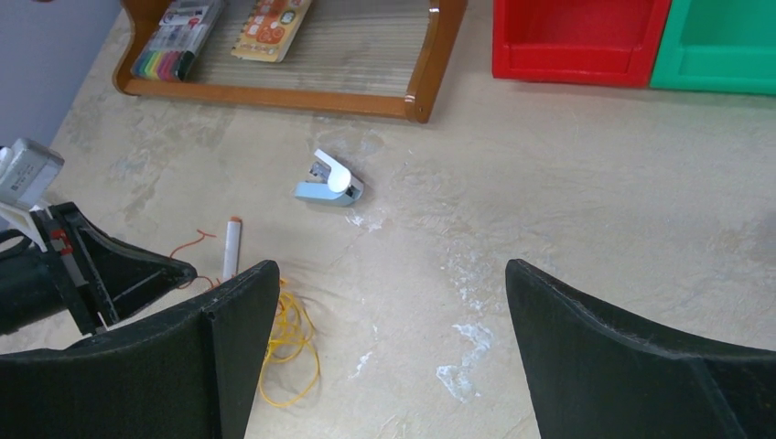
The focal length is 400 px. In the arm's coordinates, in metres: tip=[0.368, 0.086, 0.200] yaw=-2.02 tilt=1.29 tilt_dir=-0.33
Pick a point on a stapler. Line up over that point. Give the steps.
Stapler: pixel (338, 187)
Going straight down, the gripper lands at: (486, 325)
Offset right in the picture: about -0.121 m
Offset up in the picture: about 0.128 m
Picture right, in the arm's axes = (cos(yaw), sin(yaw)) = (cos(-2.02), sin(-2.02)) = (-0.434, -0.901)
Picture up, in the arm's axes = (-sin(yaw), cos(yaw)) = (0.901, -0.434)
Move = offset right * picture right + offset up * picture up = -0.121 * (-0.434, -0.901) + 0.128 * (0.901, -0.434) = (0.168, 0.053) m
New position = tip + move = (0.368, 0.086) + (0.168, 0.053) = (0.536, 0.139) m
Length of the move = sqrt(0.168^2 + 0.053^2) = 0.176 m
Lined up before the move (within 0.02 m)? 0.176 >= 0.02, so no
